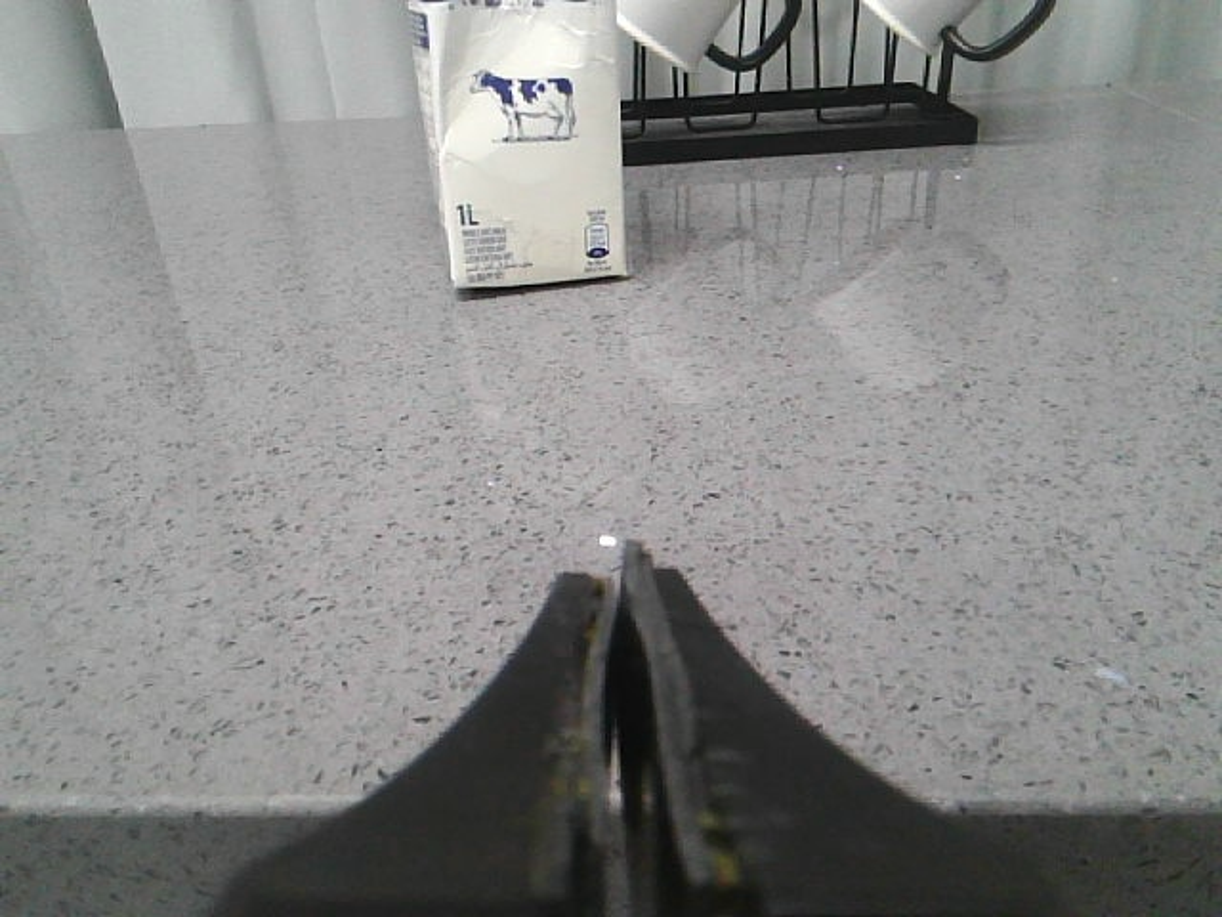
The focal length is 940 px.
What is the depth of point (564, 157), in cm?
37.0
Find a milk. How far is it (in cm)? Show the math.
Position in the image: (516, 75)
Edges: (428, 144), (619, 136)
Apparent size = √((619 − 428)² + (144 − 136)²) = 191 px
True size ≈ 7.4 cm
Distance from the camera = focal length × true size / apparent size = 940 × 7.4 / 191 = 36.4 cm
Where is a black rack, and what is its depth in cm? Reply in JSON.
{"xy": [778, 113], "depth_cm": 64.2}
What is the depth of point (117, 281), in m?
0.433
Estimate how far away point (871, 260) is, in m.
0.411
